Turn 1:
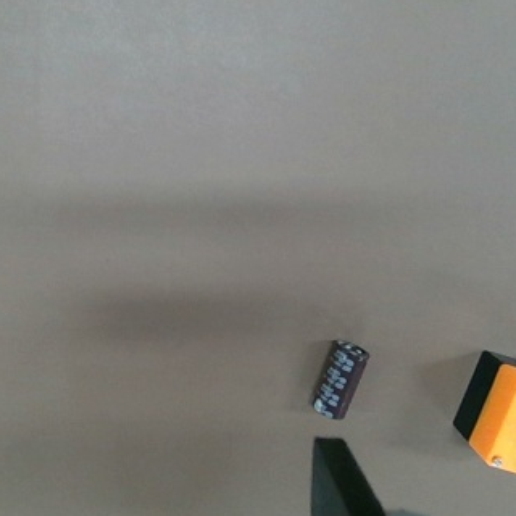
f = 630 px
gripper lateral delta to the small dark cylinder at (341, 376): Right: 15 cm
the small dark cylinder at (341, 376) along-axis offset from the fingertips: 35 cm
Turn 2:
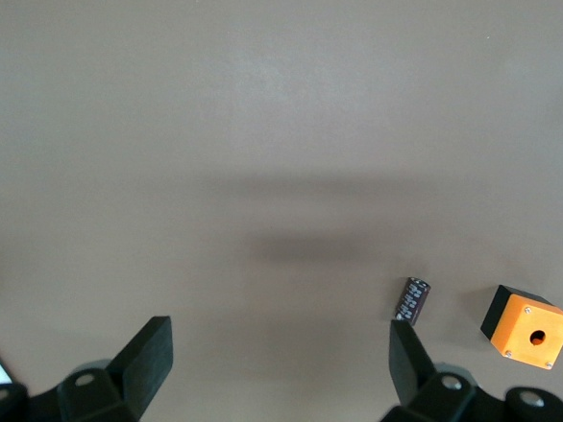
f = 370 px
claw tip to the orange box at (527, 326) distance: 45 cm
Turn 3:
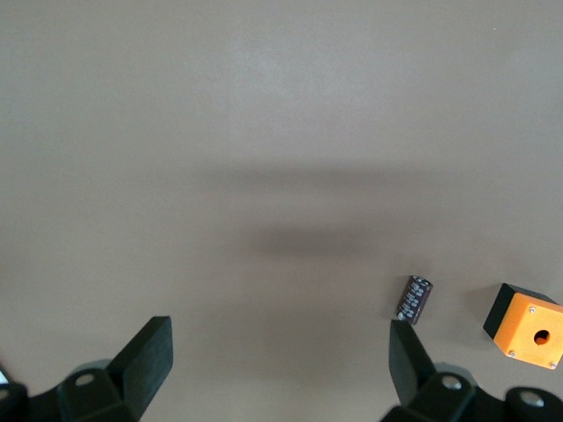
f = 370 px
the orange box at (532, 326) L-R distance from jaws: Right: 30 cm
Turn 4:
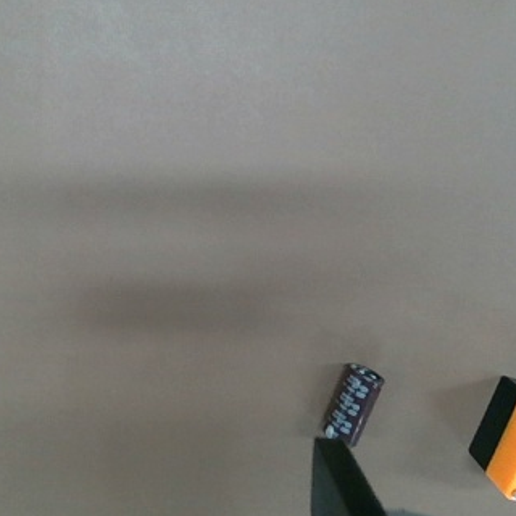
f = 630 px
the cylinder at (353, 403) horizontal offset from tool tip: Right: 16 cm
